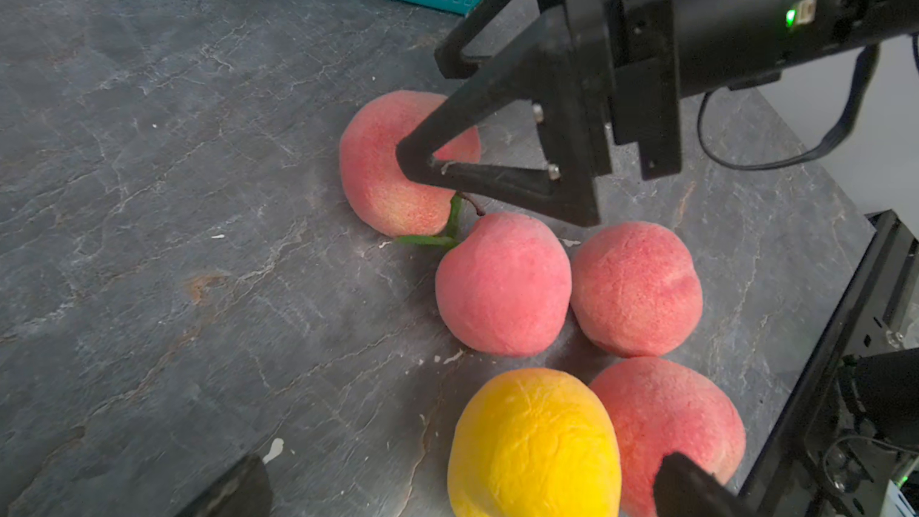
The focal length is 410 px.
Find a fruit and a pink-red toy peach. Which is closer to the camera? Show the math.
Fruit: pixel (534, 475), depth ≈ 15.3 cm
Pink-red toy peach: pixel (502, 278), depth ≈ 19.1 cm
Compare the depths: 15.3 < 19.1
Closer: fruit
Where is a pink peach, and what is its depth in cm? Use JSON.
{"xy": [636, 280], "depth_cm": 22.6}
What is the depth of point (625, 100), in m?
0.13
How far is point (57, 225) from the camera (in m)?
0.19
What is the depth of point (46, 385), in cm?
16.8
